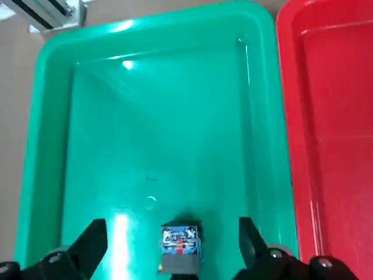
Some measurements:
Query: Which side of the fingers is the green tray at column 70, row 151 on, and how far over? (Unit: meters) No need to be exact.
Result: 0.13 meters to the left
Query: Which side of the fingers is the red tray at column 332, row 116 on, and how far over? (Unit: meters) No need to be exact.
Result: 0.14 meters to the right
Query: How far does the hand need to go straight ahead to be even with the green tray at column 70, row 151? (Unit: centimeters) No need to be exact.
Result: 11 centimeters
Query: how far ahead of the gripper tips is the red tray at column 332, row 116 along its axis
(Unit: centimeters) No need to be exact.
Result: 6 centimeters
